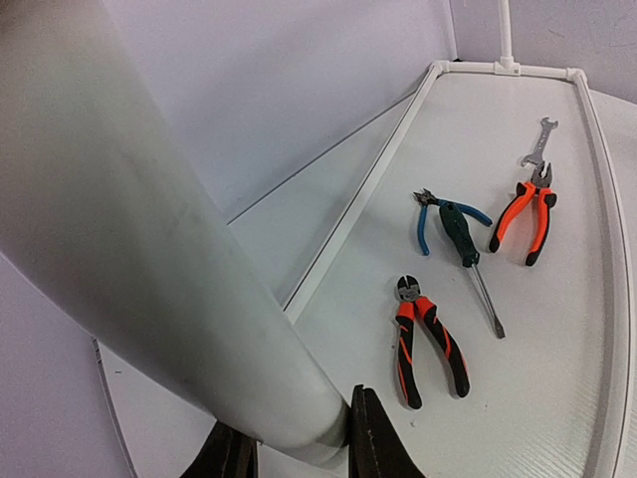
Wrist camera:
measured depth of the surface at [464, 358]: 29.7 cm
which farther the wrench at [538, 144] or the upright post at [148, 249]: the wrench
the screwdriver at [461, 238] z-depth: 39.1 cm
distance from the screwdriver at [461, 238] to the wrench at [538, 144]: 28.3 cm
